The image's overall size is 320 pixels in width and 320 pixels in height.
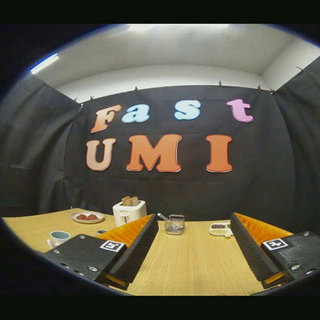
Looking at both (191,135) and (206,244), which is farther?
(191,135)

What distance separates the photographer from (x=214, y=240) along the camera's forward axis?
1.595ft

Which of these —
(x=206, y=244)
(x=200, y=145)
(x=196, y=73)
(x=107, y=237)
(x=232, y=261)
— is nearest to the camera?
(x=107, y=237)

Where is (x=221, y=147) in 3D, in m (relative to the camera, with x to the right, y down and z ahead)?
(0.381, -0.095, 0.857)

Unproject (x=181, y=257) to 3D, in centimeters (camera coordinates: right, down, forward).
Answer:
(5.0, 37.6, 38.3)

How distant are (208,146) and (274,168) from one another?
1.562 ft

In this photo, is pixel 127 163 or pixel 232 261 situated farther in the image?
pixel 127 163

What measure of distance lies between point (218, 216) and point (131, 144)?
785 mm

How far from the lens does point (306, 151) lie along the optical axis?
1.863 ft

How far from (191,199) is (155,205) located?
0.235m

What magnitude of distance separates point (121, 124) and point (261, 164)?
102.6cm

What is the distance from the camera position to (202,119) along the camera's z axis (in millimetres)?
909

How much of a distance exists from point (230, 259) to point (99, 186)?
0.952 metres

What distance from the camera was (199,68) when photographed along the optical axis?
1466mm

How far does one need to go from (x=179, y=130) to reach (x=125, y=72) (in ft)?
4.573

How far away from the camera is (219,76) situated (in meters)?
1.390

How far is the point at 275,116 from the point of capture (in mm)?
742

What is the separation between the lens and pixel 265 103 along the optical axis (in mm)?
798

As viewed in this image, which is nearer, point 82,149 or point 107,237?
point 107,237

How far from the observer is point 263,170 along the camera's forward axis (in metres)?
0.750

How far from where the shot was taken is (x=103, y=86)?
5.005 feet

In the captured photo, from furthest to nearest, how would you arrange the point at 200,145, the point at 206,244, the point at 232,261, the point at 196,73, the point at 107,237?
the point at 196,73, the point at 200,145, the point at 206,244, the point at 232,261, the point at 107,237

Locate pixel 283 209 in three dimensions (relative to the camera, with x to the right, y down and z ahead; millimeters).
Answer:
(792, 375, 648)
